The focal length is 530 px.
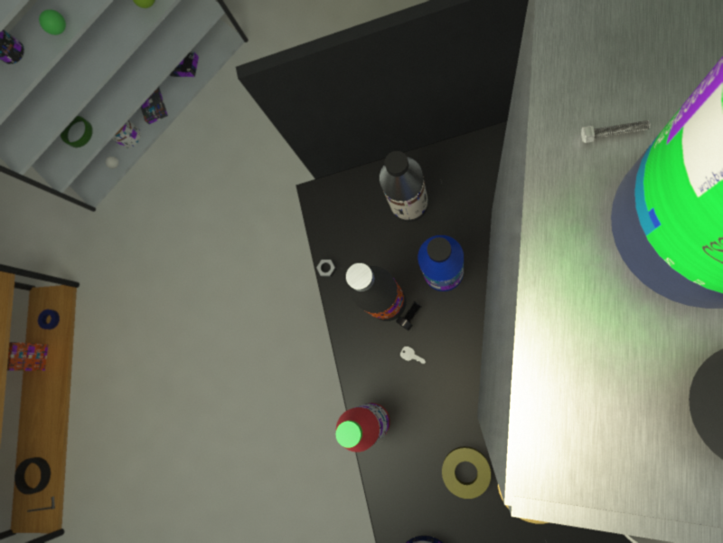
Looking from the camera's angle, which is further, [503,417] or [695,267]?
[503,417]

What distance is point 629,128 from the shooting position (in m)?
0.277

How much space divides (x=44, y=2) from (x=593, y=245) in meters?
1.566

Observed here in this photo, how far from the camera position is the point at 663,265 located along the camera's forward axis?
234mm

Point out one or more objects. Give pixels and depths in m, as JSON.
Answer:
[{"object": "bottle", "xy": [376, 291], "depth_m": 0.653}, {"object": "bolt", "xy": [408, 317], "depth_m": 0.801}]

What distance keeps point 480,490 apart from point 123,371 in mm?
1260

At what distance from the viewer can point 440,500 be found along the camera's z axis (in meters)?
0.763

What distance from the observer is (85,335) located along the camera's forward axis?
167.5cm

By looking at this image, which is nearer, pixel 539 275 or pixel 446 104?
pixel 539 275

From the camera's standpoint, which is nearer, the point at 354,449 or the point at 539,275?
the point at 539,275

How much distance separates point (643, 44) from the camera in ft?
0.948

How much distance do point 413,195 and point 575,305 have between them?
47.8 centimetres

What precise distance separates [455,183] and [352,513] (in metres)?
0.996

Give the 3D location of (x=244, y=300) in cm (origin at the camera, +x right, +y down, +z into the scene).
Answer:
(-35.0, 8.8, 159.7)

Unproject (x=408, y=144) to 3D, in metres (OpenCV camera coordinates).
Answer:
(0.096, -0.261, 1.096)

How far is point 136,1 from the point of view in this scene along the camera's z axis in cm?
143.1

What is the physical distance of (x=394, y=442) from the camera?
31.07 inches

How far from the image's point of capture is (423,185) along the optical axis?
2.461 ft
